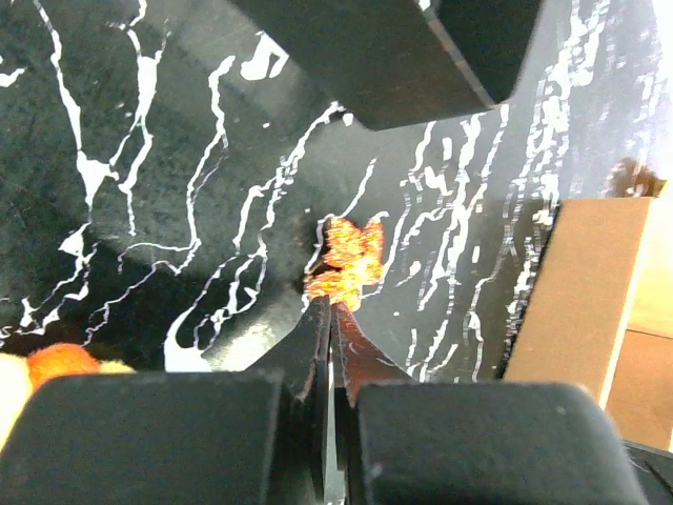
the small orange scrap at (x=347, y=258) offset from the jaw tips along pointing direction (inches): 1.1
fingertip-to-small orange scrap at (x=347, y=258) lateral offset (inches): right: 0.2
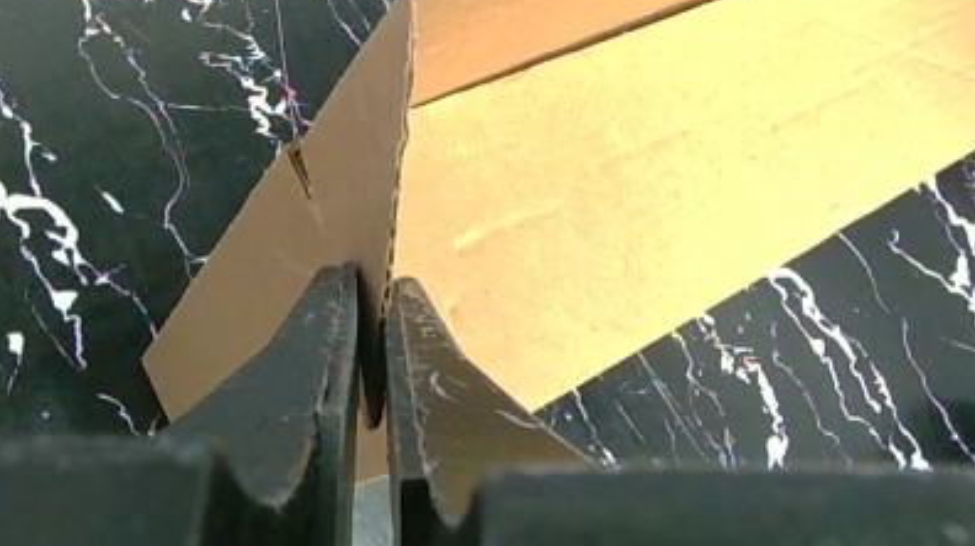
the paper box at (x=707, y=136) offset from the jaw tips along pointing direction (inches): 2.4
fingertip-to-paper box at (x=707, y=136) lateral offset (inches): right: 2.8
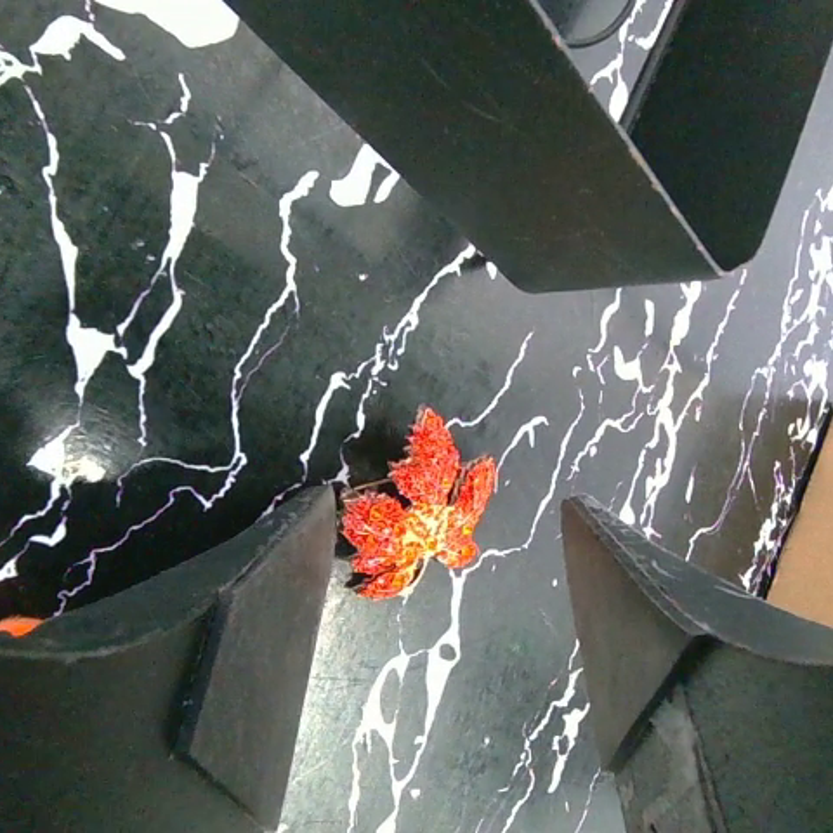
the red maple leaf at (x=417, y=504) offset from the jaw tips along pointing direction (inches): 0.3
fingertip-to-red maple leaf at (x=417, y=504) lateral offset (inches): left: 0.2
